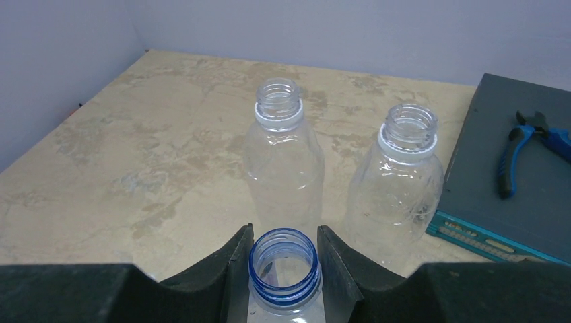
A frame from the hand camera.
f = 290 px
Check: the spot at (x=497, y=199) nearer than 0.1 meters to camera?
no
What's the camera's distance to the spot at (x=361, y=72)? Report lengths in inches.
Roughly 21.7 inches from the viewpoint.
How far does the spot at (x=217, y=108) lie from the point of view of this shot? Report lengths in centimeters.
Close to 51.0 centimeters.
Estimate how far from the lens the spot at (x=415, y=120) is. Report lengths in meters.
Approximately 0.161 meters.
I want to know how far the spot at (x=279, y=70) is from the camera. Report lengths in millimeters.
I'd say 574 millimeters.
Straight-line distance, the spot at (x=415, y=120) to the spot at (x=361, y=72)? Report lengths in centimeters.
Straight line: 42.4 centimeters.
